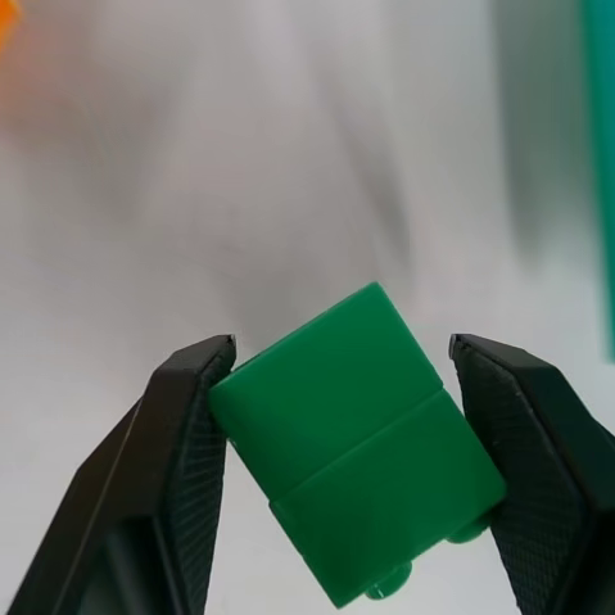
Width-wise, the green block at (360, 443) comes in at thirty-three millimetres.
